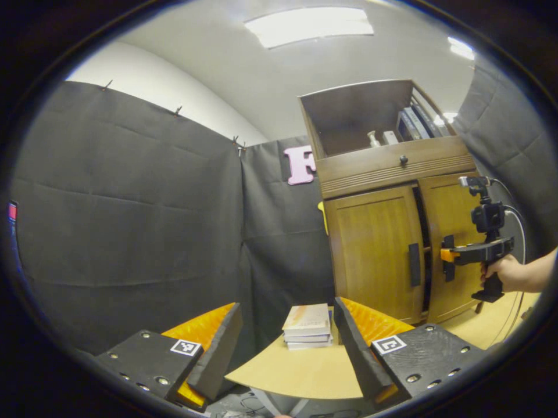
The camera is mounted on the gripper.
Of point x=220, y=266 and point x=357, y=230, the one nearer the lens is point x=357, y=230.
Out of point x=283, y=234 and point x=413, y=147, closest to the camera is point x=413, y=147.
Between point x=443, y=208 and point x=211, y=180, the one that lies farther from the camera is point x=211, y=180.
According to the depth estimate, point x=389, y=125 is ninety-four centimetres from the camera.
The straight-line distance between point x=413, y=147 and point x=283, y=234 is one hundred six centimetres.
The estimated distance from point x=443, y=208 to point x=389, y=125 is eighty centimetres.
